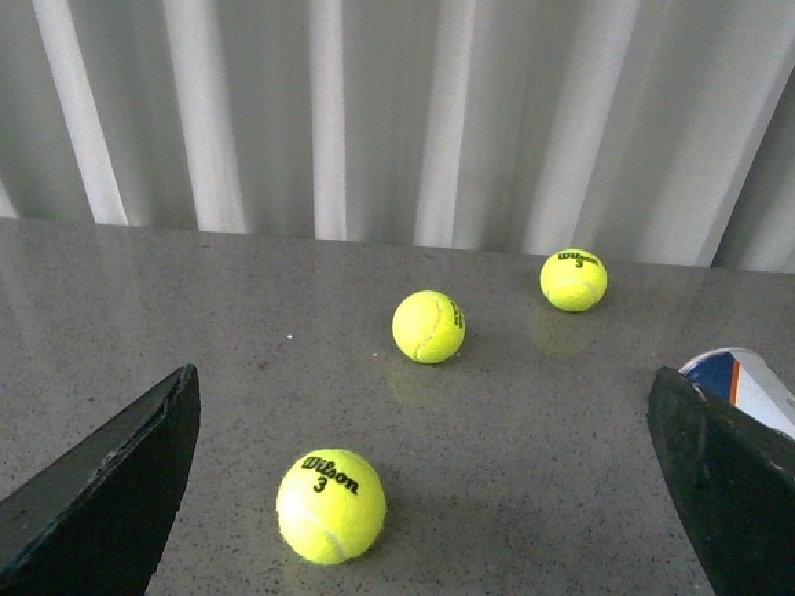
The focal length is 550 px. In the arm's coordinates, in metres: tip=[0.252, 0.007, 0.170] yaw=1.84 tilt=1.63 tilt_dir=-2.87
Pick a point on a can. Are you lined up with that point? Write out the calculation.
Can: pixel (755, 387)
Where the gripper would land if lowered straight down: below the image
Gap right in the image ≈ 0.227 m
Gap up in the image ≈ 0.179 m
Image right, in the arm's axes = (cos(yaw), sin(yaw)) = (cos(1.84), sin(1.84)) = (-0.266, 0.964)
Image up, in the arm's axes = (-sin(yaw), cos(yaw)) = (-0.964, -0.266)
Move = gap right × image right + gap up × image up = 0.227 × (-0.266, 0.964) + 0.179 × (-0.964, -0.266) = (-0.233, 0.171) m
New position = tip + move = (0.252, 0.007) + (-0.233, 0.171) = (0.019, 0.178) m
Distance to move = √((-0.233)² + 0.171²) = 0.289 m
Lined up (within 0.02 m)? 0.289 ≥ 0.02, so no
